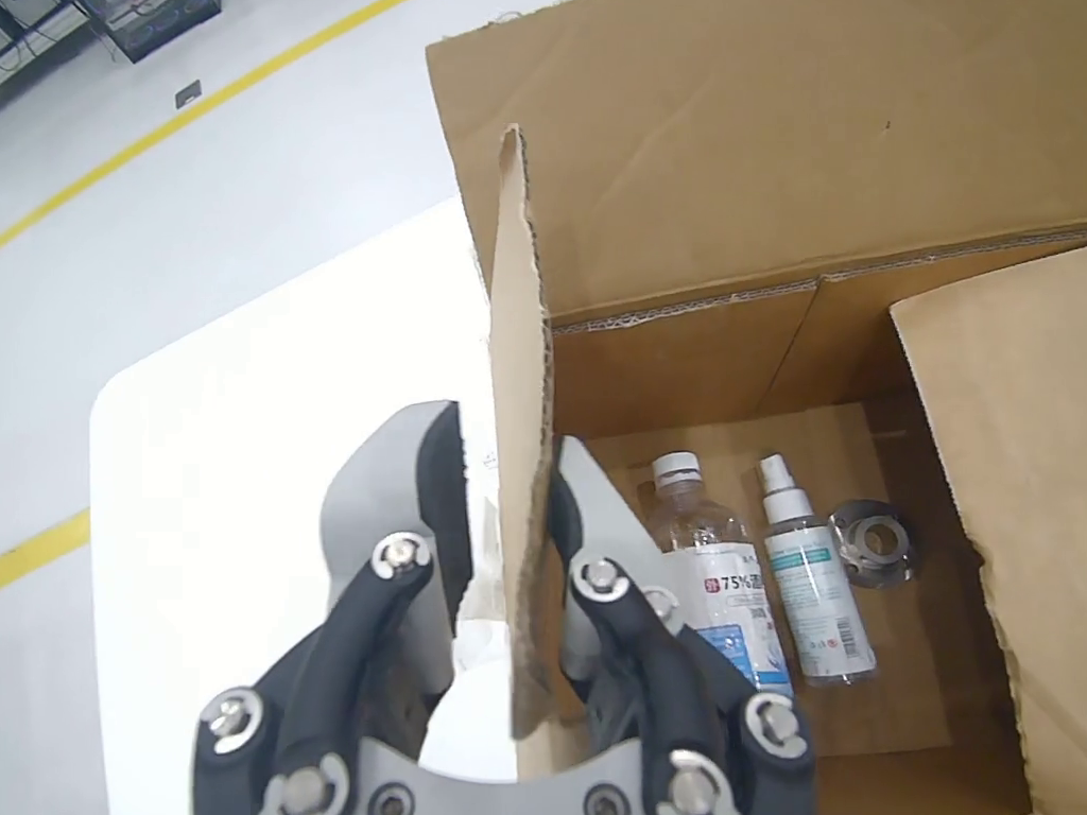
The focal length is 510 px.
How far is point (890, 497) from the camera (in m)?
0.326
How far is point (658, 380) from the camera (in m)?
0.292
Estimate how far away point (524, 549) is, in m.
0.111
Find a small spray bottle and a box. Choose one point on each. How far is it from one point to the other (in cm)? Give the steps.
Small spray bottle: pixel (831, 643), depth ≈ 28.9 cm
Box: pixel (841, 203), depth ≈ 19.8 cm
Gap across the image ≈ 22.0 cm
Depth gap = 28.9 − 19.8 = 9.1 cm
Distance = √(gap across the image² + depth gap²) = √(22.0² + 9.1²) = 23.8 cm
